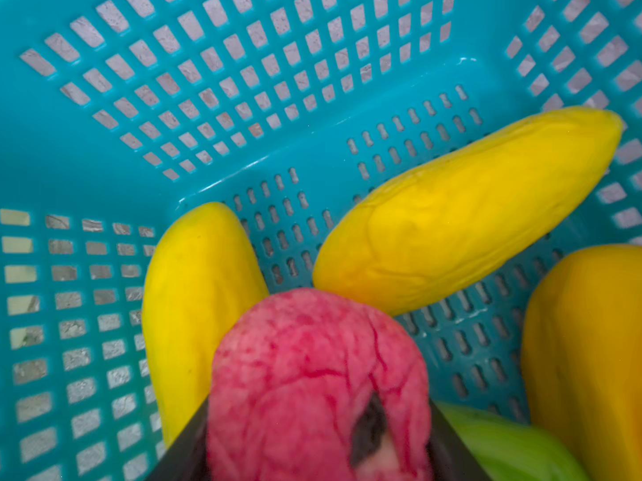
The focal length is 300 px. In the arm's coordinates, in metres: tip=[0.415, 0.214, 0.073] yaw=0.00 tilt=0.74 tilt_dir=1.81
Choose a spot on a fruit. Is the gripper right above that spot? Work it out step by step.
Fruit: at (445, 223)
Going straight down, the gripper lands at: (309, 397)
Error right in the image ≈ 0.046 m
Error up in the image ≈ 0.051 m
Image right, in the arm's axes = (cos(yaw), sin(yaw)) = (cos(0.00), sin(0.00)) = (1.000, 0.000)
Image up, in the arm's axes = (-sin(yaw), cos(yaw)) = (0.000, 1.000)
Move = error right × image right + error up × image up = 0.046 × (1.000, 0.000) + 0.051 × (0.000, 1.000) = (0.046, 0.051) m
New position = tip + move = (0.415, 0.214) + (0.046, 0.051) = (0.461, 0.265) m
Length of the move = √(0.046² + 0.051²) = 0.069 m
Lined up (within 0.02 m)? 0.069 ≥ 0.02, so no
